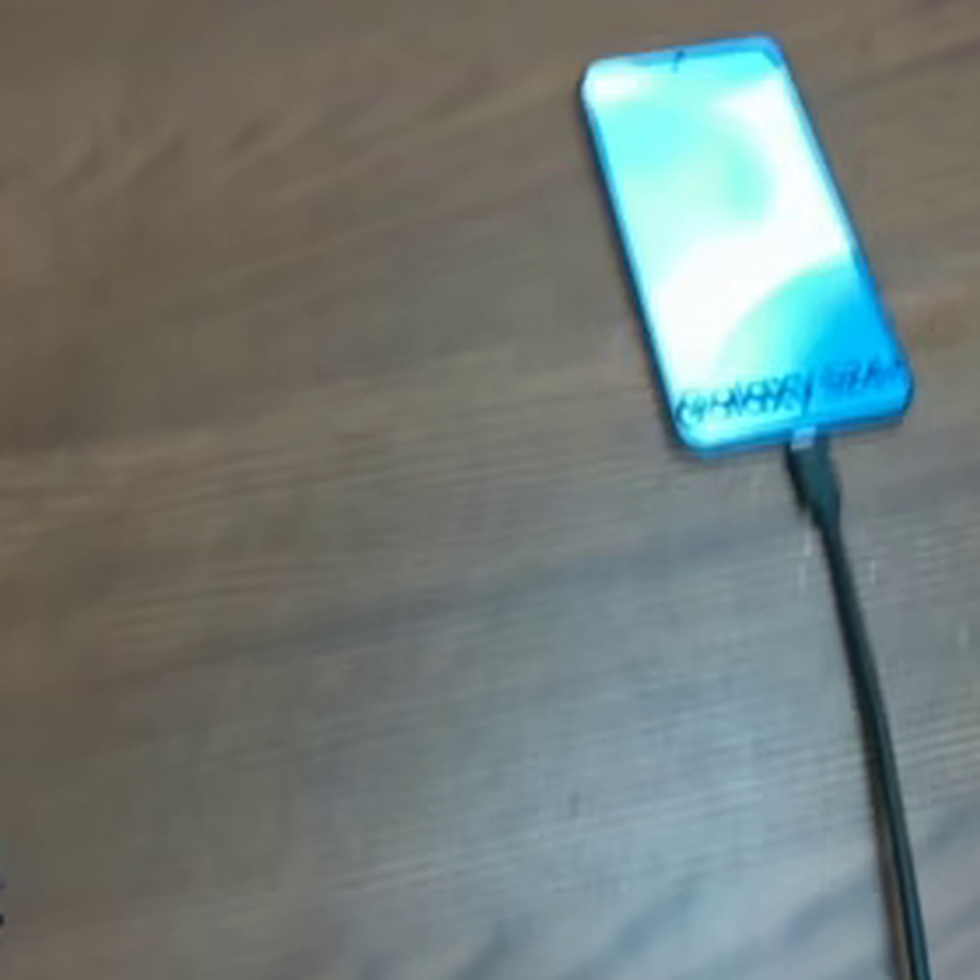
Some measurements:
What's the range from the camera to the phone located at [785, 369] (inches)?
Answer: 13.7
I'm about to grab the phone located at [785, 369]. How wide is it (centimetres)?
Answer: 7.5
